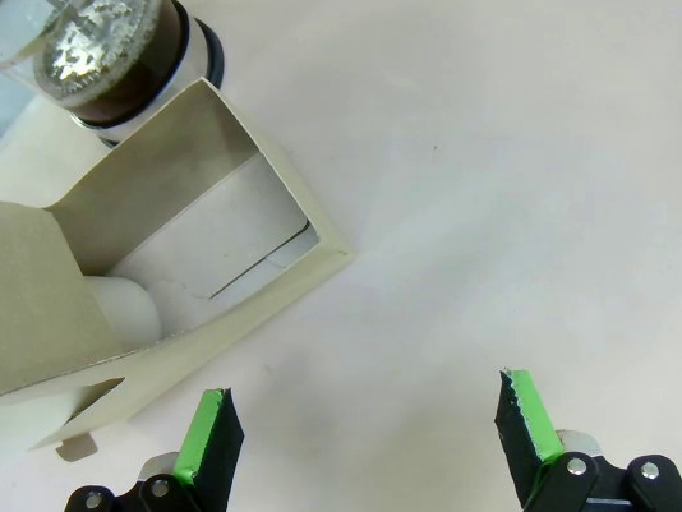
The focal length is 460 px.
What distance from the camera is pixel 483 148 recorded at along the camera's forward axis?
238 mm

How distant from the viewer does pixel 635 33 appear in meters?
0.226

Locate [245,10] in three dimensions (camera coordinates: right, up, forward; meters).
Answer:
(-0.065, 0.164, 0.276)

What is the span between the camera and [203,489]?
0.320ft

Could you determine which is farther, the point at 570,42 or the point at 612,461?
the point at 570,42

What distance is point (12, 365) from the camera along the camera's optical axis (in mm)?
108

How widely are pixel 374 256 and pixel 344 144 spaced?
0.065 m

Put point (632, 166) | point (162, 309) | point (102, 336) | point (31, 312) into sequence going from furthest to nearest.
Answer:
point (162, 309) > point (632, 166) > point (102, 336) > point (31, 312)

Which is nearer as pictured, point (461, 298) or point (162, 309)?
point (461, 298)

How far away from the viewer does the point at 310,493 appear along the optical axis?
23.5cm

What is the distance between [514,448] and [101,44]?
0.757ft

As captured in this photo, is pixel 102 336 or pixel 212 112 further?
pixel 212 112

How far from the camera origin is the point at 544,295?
0.224m

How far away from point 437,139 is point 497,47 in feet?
0.232

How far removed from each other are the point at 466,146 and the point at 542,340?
0.364 ft

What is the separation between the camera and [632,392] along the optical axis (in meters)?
0.208

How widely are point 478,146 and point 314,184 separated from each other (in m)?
0.092

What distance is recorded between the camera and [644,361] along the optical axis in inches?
8.20

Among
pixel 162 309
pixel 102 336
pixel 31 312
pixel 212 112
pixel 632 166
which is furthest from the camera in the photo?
pixel 162 309

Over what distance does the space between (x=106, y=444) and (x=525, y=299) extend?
0.275 meters

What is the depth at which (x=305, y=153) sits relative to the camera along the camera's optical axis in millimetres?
257

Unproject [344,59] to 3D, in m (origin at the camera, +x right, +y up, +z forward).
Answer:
(0.001, 0.117, 0.259)

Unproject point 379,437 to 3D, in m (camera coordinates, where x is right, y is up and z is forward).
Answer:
(0.020, -0.096, 0.232)
